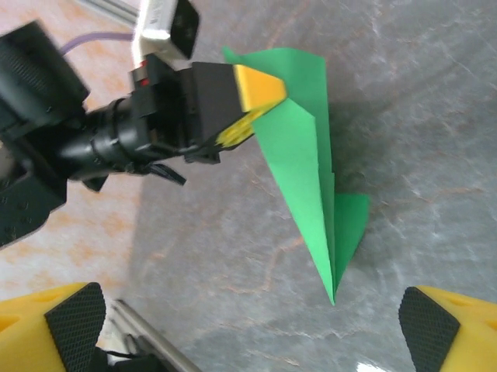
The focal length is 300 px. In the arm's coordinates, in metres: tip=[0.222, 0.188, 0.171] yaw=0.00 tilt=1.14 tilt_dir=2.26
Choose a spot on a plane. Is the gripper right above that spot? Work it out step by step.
Plane: pixel (306, 178)
Spot straight below the gripper: (464, 291)
Gap right in the picture ≈ -0.061 m
Gap up in the picture ≈ 0.076 m
Picture right, in the arm's axes = (cos(yaw), sin(yaw)) = (cos(0.00), sin(0.00)) = (1.000, 0.000)
Picture up, in the arm's axes = (-sin(yaw), cos(yaw)) = (0.000, 1.000)
Move = gap right * picture right + gap up * picture up = -0.061 * (1.000, 0.000) + 0.076 * (0.000, 1.000) = (-0.061, 0.076) m
Goal = tip + move = (0.222, 0.188) + (-0.061, 0.076) = (0.161, 0.264) m
Length of the move = sqrt((-0.061)^2 + 0.076^2) = 0.097 m
Lined up (within 0.02 m)? 0.097 >= 0.02, so no
